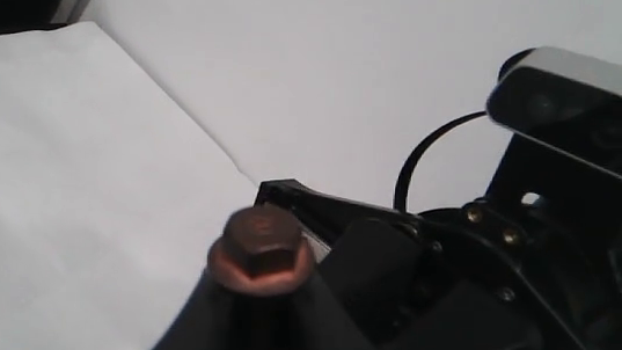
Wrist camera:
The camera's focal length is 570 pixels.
Q1. What's the minimum gripper opening that fits around the copper bolt? Use a full sentence.
A1. From the image, the width of the copper bolt is estimated at 18 millimetres.

Q2. what depth is the copper bolt at
Use a full sentence.
A2. The camera is separated from the copper bolt by 97 millimetres.

